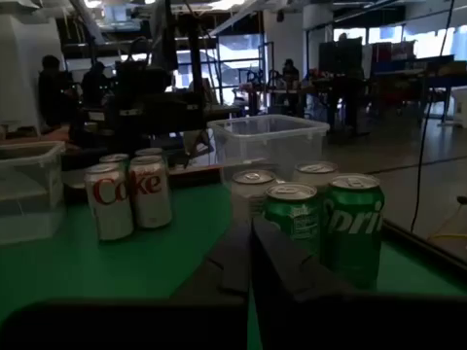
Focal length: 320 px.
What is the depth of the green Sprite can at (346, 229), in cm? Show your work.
Physical size ≈ 5.4 cm
Endpoints: (326, 228), (379, 232)
Size in pixels = √((379 − 326)² + (232 − 228)²) = 53 px
Depth = focal length × physical size ÷ size in pixels = 320 × 5.4 ÷ 53 = 32.6 cm
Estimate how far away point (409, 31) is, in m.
5.081
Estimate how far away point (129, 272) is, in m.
0.436
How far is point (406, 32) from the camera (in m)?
5.081
